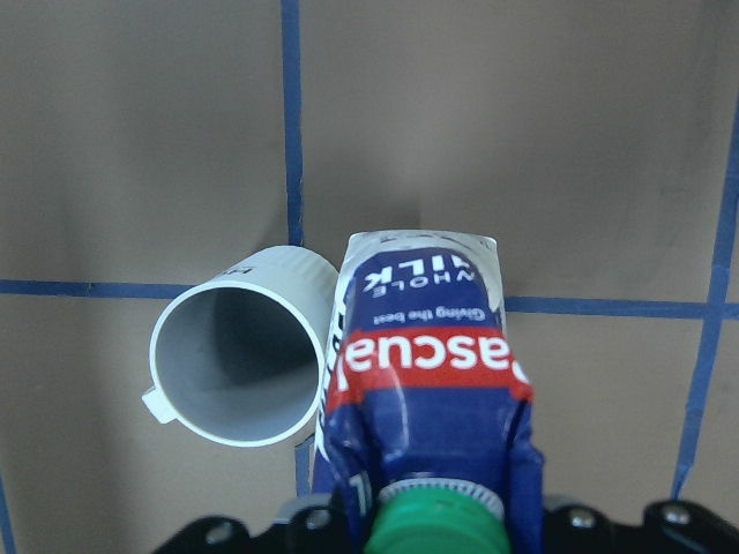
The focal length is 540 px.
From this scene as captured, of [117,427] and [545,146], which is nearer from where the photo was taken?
[545,146]

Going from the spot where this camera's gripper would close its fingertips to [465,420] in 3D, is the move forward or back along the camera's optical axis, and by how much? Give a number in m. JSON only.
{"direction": "back", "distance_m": 0.031}

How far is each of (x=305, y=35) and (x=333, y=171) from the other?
7.4 centimetres

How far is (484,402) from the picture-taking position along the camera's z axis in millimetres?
132

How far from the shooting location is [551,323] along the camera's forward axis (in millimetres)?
318

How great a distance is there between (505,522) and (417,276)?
76mm

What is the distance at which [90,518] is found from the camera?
40.0cm

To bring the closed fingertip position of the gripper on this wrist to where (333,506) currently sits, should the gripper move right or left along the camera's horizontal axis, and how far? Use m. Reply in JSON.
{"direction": "left", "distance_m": 0.020}

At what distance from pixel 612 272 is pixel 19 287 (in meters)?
0.375

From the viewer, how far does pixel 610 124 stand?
28.6cm

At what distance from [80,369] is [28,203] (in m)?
0.115

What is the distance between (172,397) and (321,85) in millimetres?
182

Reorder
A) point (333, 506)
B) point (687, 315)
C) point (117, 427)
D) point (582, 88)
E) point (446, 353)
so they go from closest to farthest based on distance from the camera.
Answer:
point (333, 506)
point (446, 353)
point (582, 88)
point (687, 315)
point (117, 427)

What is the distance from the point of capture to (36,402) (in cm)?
37.9

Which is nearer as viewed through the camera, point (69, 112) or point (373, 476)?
point (373, 476)

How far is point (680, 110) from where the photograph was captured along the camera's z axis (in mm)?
280

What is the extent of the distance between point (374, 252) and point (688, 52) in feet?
0.689

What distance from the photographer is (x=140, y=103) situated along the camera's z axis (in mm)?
314

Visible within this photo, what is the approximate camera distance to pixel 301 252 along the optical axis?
31.3 cm

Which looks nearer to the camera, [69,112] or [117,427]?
[69,112]

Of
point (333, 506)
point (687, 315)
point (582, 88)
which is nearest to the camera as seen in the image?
point (333, 506)

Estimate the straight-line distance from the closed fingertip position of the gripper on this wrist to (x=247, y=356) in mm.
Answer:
184

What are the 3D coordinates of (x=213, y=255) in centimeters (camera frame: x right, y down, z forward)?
(-9.8, -1.3, 33.3)

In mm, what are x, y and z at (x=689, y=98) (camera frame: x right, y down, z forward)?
(165, -93, 278)

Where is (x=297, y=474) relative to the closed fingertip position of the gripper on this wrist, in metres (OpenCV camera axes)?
(-0.063, 0.078, 0.208)

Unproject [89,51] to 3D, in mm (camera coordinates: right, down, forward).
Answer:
(-163, -131, 310)

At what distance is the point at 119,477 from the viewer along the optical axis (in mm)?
387
